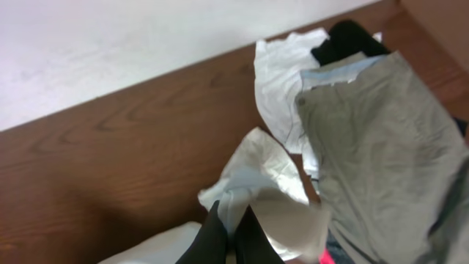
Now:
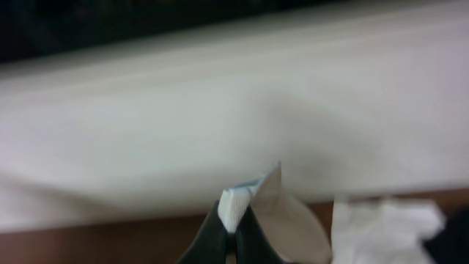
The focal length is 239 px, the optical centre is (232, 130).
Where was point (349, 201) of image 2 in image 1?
[266, 41]
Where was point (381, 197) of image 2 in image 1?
[288, 33]
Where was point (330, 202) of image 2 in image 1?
[253, 44]
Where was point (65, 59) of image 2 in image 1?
out of view
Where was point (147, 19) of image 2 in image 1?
out of view
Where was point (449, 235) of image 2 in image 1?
[329, 40]
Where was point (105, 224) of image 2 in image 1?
[79, 106]
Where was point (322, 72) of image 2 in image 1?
out of view
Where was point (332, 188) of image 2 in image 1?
[250, 28]
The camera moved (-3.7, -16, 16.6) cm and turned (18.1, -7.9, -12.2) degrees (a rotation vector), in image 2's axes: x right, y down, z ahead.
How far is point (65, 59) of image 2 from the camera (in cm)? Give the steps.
Same point in image 1: out of view, so can't triangulate
Depth by eye ≈ 31.2 cm
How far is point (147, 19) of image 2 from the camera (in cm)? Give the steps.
Same point in image 1: out of view, so can't triangulate
Depth by eye ≈ 27.8 cm
